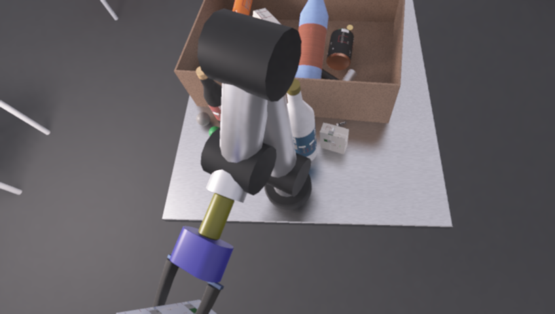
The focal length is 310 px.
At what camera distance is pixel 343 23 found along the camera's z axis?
1.081 m

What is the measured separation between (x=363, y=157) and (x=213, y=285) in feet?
1.724

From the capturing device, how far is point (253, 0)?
1084 mm

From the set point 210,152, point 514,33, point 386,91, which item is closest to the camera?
point 210,152

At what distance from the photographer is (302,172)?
0.701 metres

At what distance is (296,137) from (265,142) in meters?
0.200

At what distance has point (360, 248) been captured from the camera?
52.76 inches

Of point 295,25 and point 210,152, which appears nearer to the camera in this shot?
point 210,152

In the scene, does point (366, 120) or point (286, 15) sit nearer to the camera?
point (366, 120)

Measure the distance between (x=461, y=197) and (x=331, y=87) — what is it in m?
0.945

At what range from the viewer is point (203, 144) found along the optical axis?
956 millimetres

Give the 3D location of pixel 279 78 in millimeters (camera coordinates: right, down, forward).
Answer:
(2, -102, 404)

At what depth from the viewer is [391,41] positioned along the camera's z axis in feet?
3.328

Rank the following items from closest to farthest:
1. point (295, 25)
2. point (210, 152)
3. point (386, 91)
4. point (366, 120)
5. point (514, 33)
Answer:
point (210, 152), point (386, 91), point (366, 120), point (295, 25), point (514, 33)

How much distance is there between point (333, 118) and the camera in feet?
3.037

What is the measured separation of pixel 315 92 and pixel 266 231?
2.645 feet

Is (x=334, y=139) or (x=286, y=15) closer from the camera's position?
(x=334, y=139)

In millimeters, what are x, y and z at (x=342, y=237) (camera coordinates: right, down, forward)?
(285, 354, 1370)

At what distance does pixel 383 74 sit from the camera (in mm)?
963

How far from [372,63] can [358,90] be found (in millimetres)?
257

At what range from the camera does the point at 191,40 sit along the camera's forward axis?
3.066ft

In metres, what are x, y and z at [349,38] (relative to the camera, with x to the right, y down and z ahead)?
(0.220, -0.365, 0.962)

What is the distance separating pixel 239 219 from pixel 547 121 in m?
1.529
